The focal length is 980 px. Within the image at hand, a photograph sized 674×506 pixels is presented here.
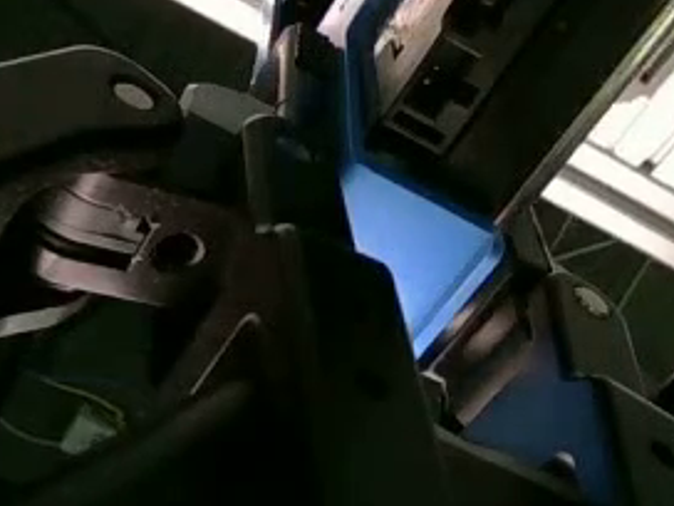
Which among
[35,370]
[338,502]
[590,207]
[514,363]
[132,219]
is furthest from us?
[35,370]

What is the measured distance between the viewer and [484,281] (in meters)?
0.137

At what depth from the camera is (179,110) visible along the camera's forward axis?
0.115 meters

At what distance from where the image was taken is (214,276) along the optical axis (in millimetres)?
112

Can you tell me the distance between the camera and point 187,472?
0.077m

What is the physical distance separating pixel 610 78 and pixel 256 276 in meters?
0.060

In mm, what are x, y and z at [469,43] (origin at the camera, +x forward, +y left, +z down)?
(132, -18, -28)

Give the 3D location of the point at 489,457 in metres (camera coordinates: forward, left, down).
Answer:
(0.095, -0.014, 0.019)

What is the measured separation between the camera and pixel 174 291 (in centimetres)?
11.1

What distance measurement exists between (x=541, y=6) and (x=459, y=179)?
0.086 ft

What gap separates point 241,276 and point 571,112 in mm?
56

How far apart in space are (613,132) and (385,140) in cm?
36.0

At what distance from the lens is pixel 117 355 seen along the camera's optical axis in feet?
5.225

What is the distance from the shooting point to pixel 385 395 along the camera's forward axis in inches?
3.34

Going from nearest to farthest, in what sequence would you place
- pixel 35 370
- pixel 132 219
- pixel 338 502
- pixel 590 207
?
pixel 338 502 < pixel 132 219 < pixel 590 207 < pixel 35 370

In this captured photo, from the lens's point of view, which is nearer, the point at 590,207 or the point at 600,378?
the point at 600,378

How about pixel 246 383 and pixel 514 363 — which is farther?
pixel 514 363

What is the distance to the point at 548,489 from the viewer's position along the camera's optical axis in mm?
95

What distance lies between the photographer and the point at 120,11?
4.237 feet

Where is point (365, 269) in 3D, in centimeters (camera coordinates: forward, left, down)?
(9.8, -0.3, 0.2)

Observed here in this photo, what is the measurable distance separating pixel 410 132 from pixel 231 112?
2.7 cm

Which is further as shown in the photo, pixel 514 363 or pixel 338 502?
pixel 514 363

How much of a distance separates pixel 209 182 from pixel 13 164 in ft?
0.087
